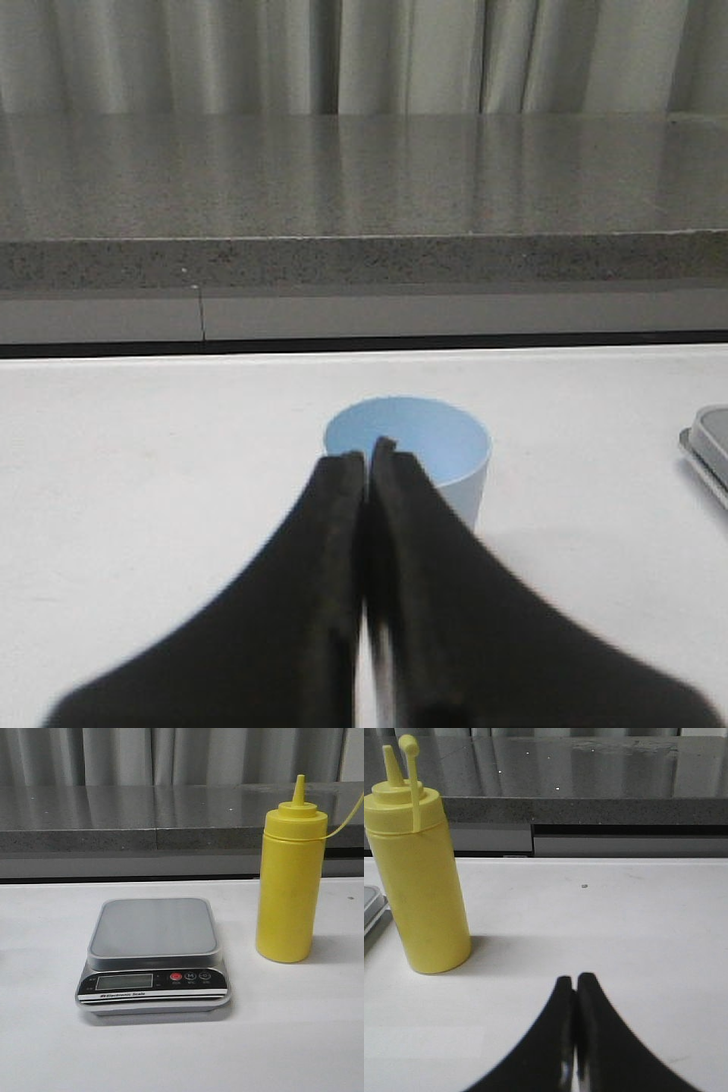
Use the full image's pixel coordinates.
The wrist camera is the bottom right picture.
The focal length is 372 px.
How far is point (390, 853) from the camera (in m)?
0.293
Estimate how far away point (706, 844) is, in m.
0.579
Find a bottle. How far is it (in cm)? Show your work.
Location: (417, 872)
Edges: (385, 745), (444, 971)
Span in pixels = sqrt((444 - 385)^2 + (971 - 745)^2) = 234 px
Real span ≈ 20.1 cm
Depth = focal length * real span / span in pixels = 372 * 20.1 / 234 = 32.0 cm
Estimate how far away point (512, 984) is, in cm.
34.8
